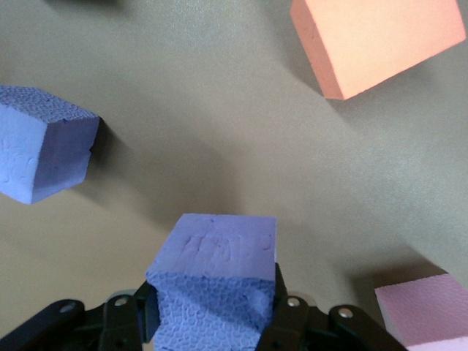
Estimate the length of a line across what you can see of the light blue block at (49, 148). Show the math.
True span ≈ 7.7 cm
Edges: (49, 94), (49, 195)
Span in pixels = 195 − 94 = 101 px
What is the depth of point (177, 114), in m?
0.216
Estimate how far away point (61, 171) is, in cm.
20.5
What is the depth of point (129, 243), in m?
0.255
